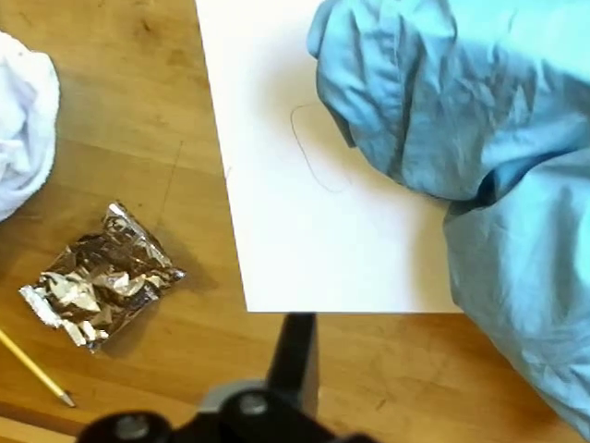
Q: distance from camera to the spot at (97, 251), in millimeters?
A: 624
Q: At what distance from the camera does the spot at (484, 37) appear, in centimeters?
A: 37.2
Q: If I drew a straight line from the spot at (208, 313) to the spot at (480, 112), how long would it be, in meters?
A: 0.331
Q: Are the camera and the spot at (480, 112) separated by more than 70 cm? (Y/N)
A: N
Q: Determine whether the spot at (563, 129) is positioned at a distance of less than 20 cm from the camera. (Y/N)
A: N
